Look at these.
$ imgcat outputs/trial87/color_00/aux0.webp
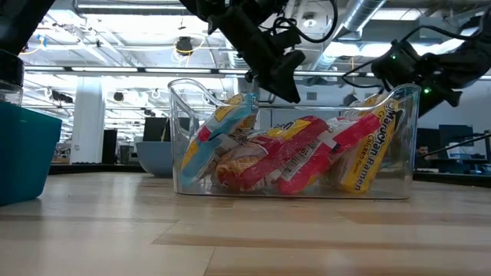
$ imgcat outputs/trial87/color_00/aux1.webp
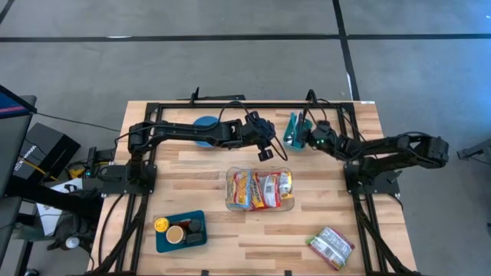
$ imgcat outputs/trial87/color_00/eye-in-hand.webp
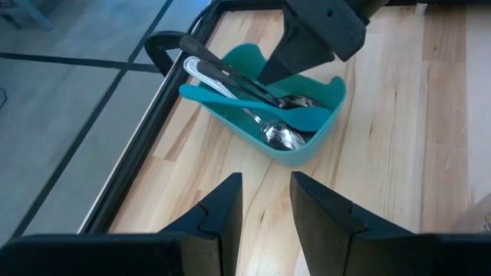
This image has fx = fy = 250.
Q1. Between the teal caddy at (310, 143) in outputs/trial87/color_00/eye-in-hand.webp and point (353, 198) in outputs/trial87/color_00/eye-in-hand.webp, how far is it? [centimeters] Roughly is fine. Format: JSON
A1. {"answer_cm": 8}

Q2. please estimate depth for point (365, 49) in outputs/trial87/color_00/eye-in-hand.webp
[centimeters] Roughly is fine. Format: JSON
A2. {"answer_cm": 33}

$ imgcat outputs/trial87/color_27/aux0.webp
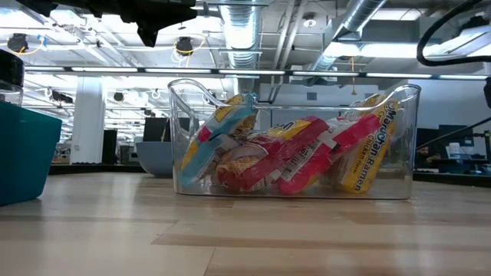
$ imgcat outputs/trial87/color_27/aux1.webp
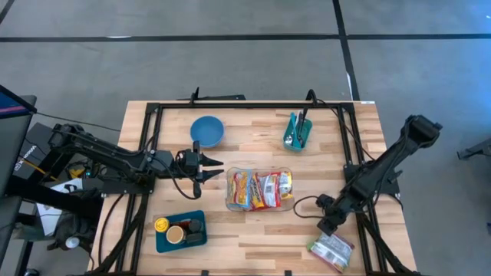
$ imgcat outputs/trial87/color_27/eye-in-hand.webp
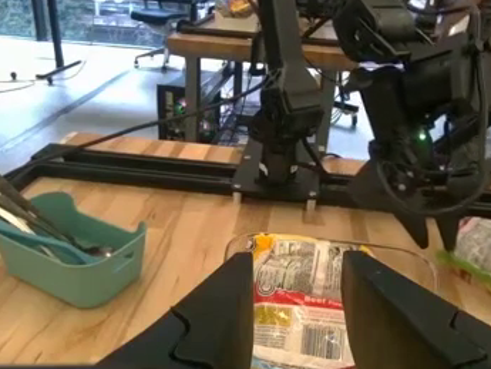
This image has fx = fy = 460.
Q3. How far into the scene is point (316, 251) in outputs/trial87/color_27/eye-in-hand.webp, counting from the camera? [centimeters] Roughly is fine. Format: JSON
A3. {"answer_cm": 36}

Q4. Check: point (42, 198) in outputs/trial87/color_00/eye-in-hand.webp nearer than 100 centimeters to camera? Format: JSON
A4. {"answer": false}

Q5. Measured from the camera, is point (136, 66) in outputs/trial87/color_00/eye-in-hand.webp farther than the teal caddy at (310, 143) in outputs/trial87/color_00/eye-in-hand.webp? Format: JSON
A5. {"answer": true}

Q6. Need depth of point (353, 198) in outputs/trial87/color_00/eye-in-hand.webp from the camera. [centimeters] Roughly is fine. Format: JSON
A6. {"answer_cm": 25}

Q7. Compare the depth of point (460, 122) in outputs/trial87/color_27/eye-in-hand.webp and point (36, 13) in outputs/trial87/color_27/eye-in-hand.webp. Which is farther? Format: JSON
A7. {"answer": "point (36, 13) in outputs/trial87/color_27/eye-in-hand.webp"}

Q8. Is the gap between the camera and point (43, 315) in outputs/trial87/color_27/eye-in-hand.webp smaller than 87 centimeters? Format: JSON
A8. {"answer": true}

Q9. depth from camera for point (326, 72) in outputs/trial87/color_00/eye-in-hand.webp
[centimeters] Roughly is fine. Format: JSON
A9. {"answer_cm": 33}

